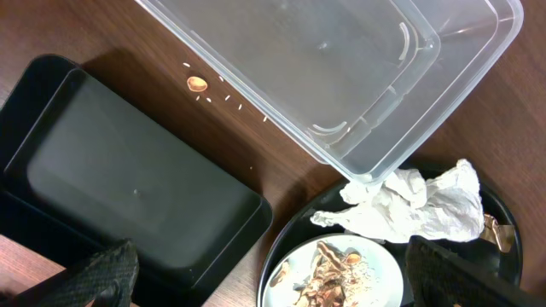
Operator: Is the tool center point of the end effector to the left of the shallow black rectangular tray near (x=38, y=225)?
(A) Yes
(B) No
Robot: B
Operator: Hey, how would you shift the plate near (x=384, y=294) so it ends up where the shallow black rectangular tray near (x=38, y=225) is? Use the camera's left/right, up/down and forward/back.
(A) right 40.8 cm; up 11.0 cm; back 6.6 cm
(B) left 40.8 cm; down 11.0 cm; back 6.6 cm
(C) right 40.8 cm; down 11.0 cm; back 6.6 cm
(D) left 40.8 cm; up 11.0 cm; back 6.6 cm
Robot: D
